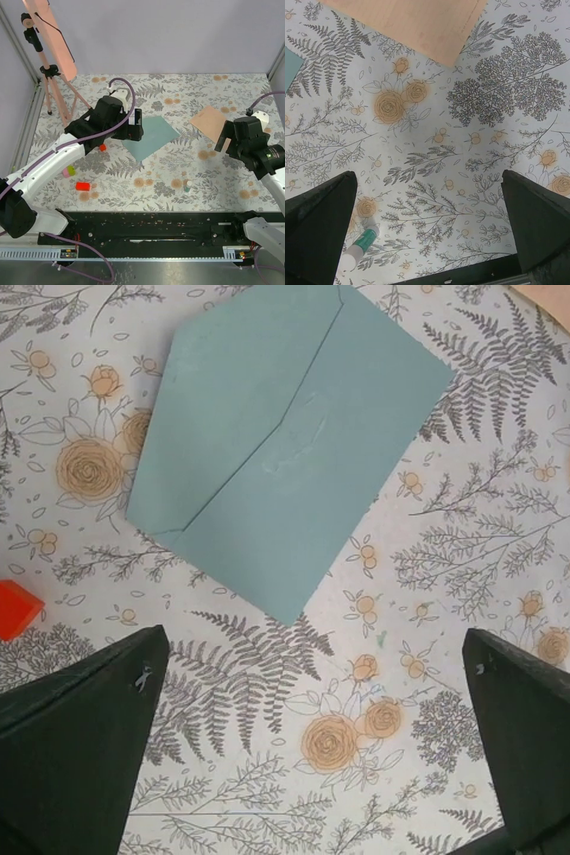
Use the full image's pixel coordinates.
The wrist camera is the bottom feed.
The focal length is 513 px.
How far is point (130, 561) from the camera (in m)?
0.321
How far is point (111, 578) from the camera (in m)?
0.319
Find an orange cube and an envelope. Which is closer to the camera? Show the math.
Orange cube: pixel (5, 610), depth ≈ 28.5 cm
Envelope: pixel (289, 464), depth ≈ 34.3 cm
Compare the depths: 28.5 < 34.3
Answer: orange cube
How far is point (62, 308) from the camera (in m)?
0.310
